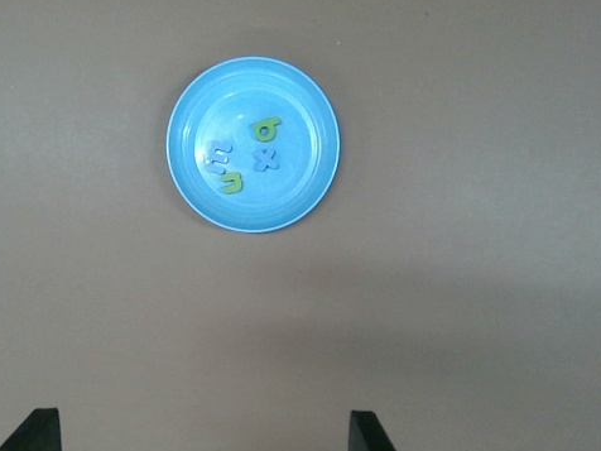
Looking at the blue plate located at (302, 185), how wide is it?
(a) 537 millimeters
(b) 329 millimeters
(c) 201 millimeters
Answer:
(c) 201 millimeters
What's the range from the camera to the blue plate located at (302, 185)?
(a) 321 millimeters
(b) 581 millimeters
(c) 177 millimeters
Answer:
(b) 581 millimeters
